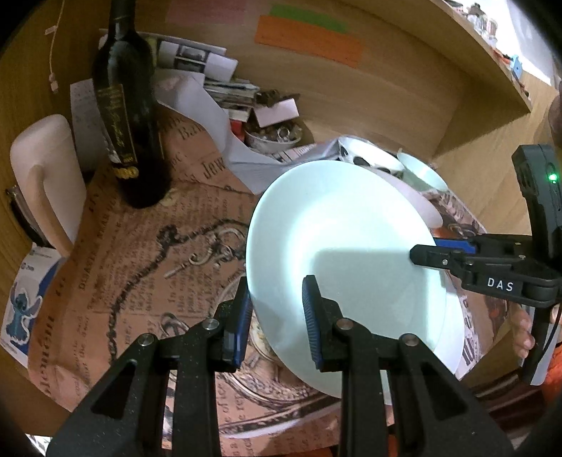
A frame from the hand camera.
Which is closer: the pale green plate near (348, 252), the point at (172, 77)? The pale green plate near (348, 252)
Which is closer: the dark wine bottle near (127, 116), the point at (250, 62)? The dark wine bottle near (127, 116)
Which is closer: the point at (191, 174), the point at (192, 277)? The point at (192, 277)
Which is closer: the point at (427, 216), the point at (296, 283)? The point at (296, 283)
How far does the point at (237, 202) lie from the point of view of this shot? 277 millimeters
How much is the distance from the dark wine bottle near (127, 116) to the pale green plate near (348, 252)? 245 millimeters
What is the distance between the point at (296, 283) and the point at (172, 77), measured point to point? 276 millimeters
